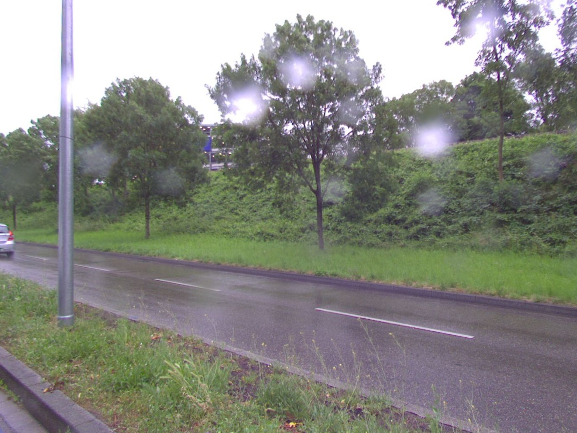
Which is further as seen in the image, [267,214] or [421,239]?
[267,214]

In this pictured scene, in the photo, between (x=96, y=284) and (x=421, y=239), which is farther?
(x=421, y=239)

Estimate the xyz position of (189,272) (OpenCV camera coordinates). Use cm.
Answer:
(-382, 210, 1698)

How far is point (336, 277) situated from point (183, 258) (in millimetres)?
7954

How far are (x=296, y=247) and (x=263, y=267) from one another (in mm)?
4299

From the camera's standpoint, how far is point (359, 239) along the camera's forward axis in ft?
63.6

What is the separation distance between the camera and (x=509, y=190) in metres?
17.5

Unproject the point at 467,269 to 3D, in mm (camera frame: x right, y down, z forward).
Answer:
(4957, 1430, 11520)

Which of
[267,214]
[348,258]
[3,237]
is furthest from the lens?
[267,214]

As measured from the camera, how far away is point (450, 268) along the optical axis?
451 inches

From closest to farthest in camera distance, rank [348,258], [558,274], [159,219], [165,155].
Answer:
1. [558,274]
2. [348,258]
3. [165,155]
4. [159,219]

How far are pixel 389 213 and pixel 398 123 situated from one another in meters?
5.79

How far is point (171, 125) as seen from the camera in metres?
25.9

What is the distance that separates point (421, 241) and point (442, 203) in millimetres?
3162

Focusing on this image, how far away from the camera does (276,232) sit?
77.7ft

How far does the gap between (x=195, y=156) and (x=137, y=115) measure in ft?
17.2

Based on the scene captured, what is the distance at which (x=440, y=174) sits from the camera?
74.6ft

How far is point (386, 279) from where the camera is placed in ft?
35.5

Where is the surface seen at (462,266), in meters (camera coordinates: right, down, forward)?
(4.84, 1.36, 11.61)

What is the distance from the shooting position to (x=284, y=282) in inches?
503

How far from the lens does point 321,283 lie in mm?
11795

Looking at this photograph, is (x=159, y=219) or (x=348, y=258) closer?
(x=348, y=258)

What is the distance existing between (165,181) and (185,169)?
68.1 inches
